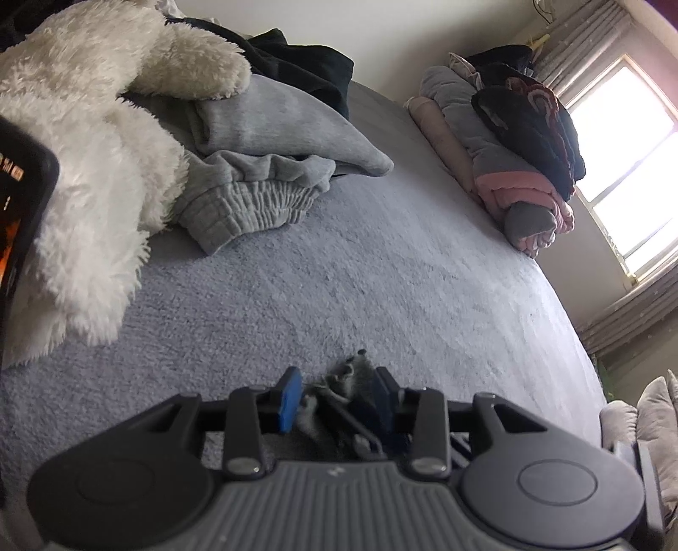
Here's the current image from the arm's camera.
- Is point column 246, row 534 at a shallower depth than point column 382, row 138?
- Yes.
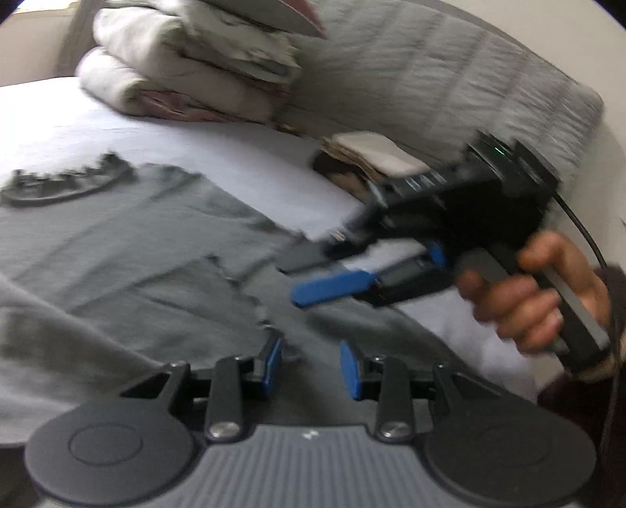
- Is point column 82, row 259 at a shallower depth than point column 216, row 173?
- Yes.
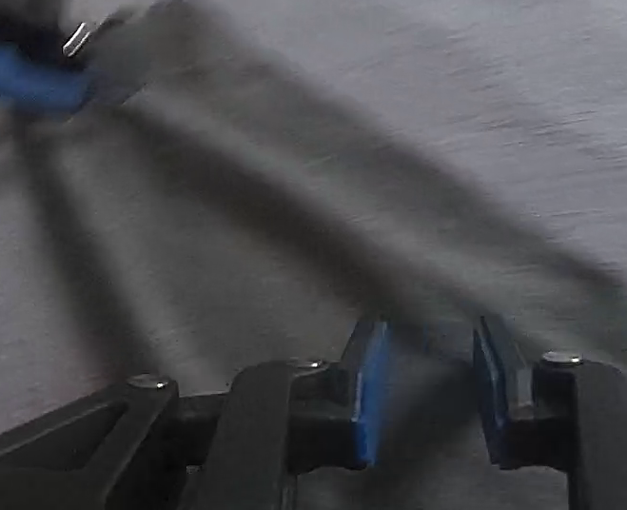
- Is point column 460, row 0 at a shallower depth than point column 49, row 170?
- No.
